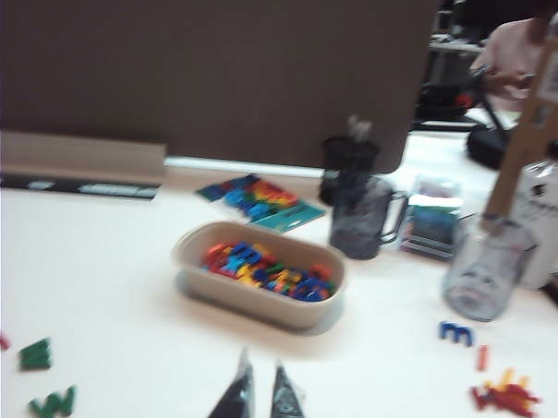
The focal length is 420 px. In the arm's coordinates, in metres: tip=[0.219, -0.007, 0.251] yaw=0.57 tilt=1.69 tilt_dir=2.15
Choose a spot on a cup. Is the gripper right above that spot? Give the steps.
Cup: at (493, 250)
Going straight down, the gripper lands: below the image
Gap right in the image: about 0.216 m
Gap up in the image: about 0.308 m
Image right, in the arm's axes = (cos(yaw), sin(yaw)) = (cos(0.57), sin(0.57)) = (0.842, 0.540)
Image up, in the arm's axes = (-sin(yaw), cos(yaw)) = (-0.540, 0.842)
Move = gap right * image right + gap up * image up = 0.216 * (0.842, 0.540) + 0.308 * (-0.540, 0.842) = (0.016, 0.376) m
New position = tip + move = (0.219, -0.007) + (0.016, 0.376) = (0.235, 0.369) m
Distance to move = sqrt(0.016^2 + 0.376^2) = 0.376 m
Lined up (within 0.02 m)? 0.376 >= 0.02, so no
